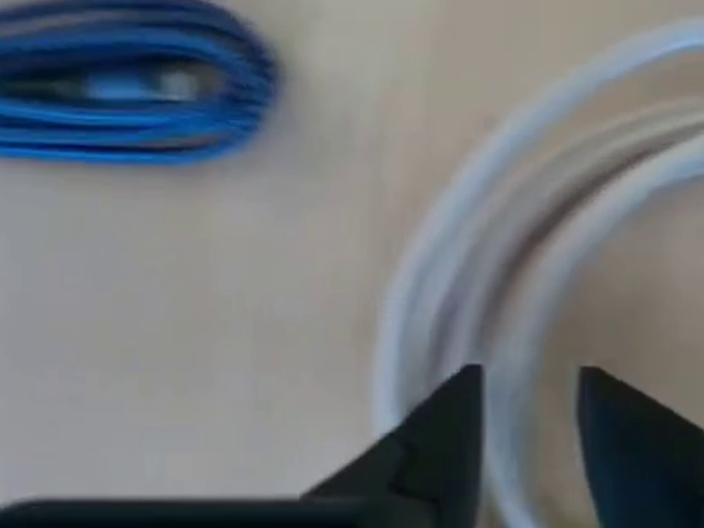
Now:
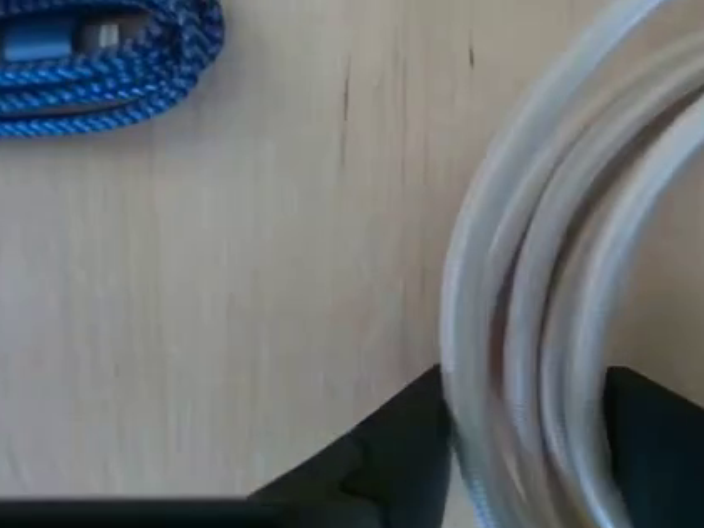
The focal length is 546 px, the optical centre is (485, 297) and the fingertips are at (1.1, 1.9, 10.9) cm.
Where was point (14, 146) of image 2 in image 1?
[90, 170]
